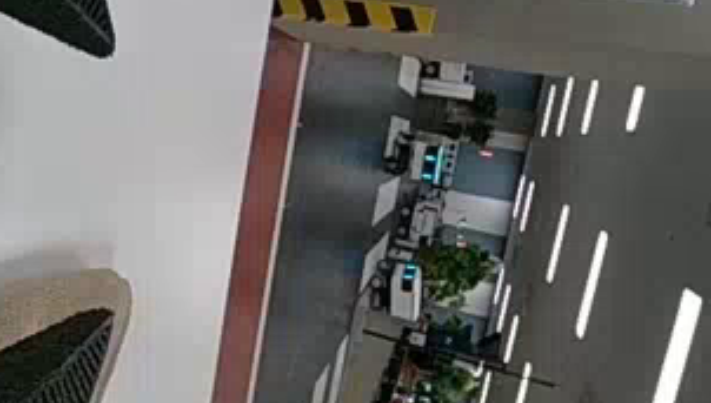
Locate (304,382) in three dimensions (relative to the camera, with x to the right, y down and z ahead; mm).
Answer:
(-483, 1689, 4790)

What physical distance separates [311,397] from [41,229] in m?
5.315

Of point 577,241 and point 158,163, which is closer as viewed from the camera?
point 158,163

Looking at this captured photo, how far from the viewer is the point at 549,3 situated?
1.842m

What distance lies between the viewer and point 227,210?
0.513 metres

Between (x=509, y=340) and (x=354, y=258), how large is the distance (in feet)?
18.379

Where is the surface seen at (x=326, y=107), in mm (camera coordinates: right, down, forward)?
(-222, -689, 3704)

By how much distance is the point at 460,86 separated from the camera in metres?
8.821

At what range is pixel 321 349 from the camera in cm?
526.8

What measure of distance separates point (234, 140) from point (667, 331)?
4.421 m

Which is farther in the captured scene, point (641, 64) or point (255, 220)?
point (255, 220)

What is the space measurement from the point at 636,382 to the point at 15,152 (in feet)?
16.543

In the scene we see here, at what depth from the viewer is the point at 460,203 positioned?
41.848 ft

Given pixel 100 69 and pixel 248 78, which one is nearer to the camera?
pixel 100 69

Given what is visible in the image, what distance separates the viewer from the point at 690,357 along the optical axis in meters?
3.572

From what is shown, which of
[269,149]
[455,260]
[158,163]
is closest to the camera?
[158,163]

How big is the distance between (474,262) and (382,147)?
13.068ft

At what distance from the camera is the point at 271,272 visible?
328.5 centimetres

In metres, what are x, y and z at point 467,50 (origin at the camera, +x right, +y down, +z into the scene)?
(0.488, -0.666, 2.266)

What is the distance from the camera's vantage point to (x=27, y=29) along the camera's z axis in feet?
0.780

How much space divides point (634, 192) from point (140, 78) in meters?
5.890

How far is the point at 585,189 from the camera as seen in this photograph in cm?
751.5

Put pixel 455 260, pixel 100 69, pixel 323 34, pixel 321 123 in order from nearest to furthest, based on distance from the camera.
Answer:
pixel 100 69 < pixel 323 34 < pixel 321 123 < pixel 455 260
